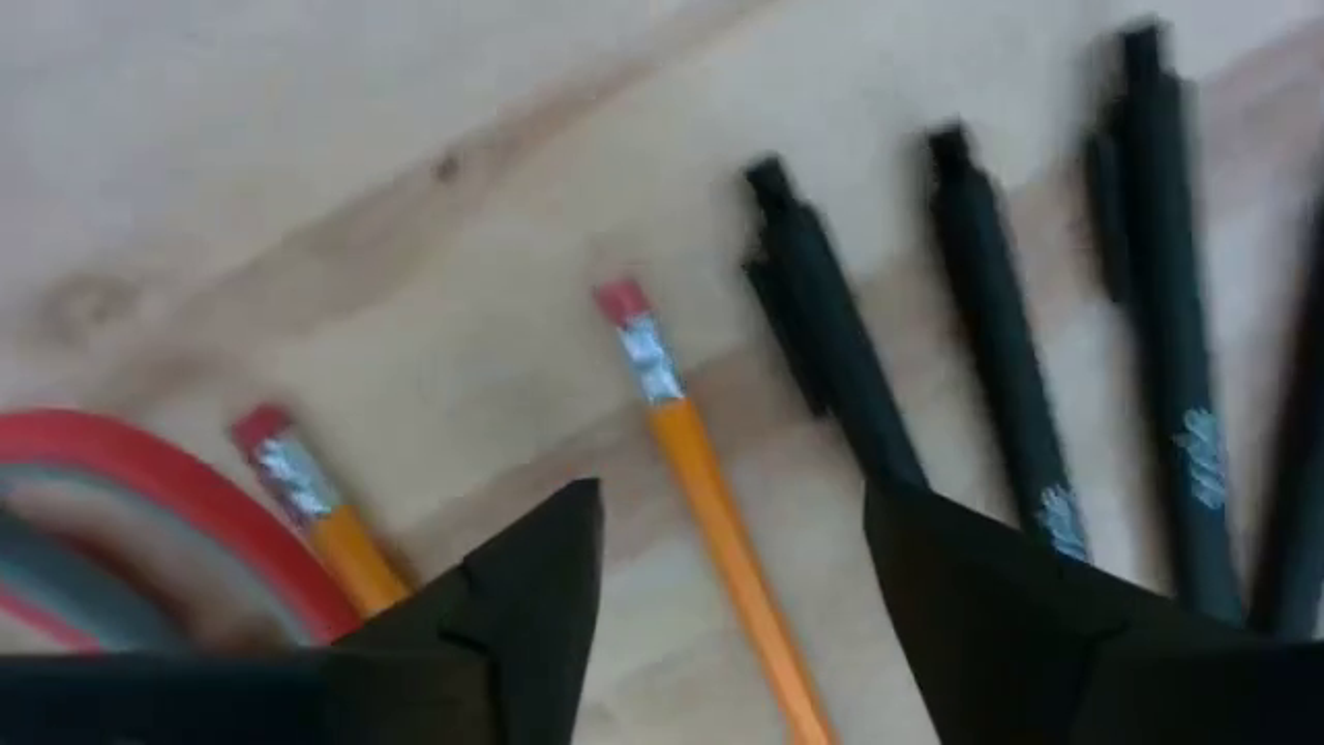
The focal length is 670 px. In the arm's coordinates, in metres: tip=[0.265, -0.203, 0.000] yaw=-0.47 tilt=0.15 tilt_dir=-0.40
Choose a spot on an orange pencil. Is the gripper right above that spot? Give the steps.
Orange pencil: at (706, 499)
Going straight down, the gripper lands at: (724, 485)
Offset right in the image ≈ -0.003 m
Offset up in the image ≈ -0.003 m
Image right, in the arm's axes = (cos(yaw), sin(yaw)) = (cos(-0.47), sin(-0.47)) = (0.892, -0.453)
Image up, in the arm's axes = (-sin(yaw), cos(yaw)) = (0.453, 0.892)
Move = offset right · image right + offset up · image up = -0.003 · (0.892, -0.453) + (-0.003) · (0.453, 0.892) = (-0.004, -0.001) m
Goal = tip + move = (0.265, -0.203) + (-0.004, -0.001) = (0.261, -0.204) m
Distance to move = √((-0.004)² + (-0.001)²) = 0.004 m
Lined up (within 0.02 m)? 0.004 < 0.02, so yes
